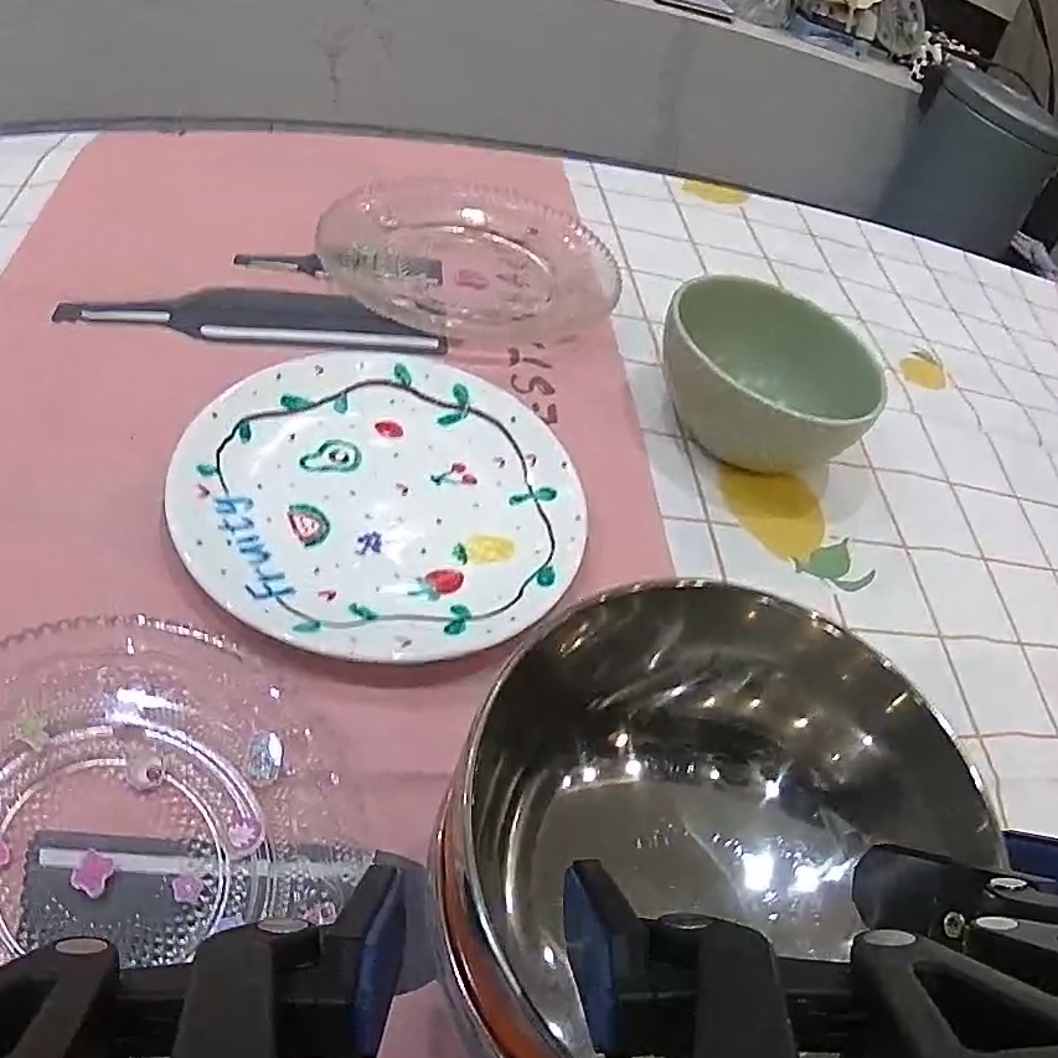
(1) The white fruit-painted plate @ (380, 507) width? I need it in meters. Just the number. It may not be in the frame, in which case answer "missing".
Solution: 0.152
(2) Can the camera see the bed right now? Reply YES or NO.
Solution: NO
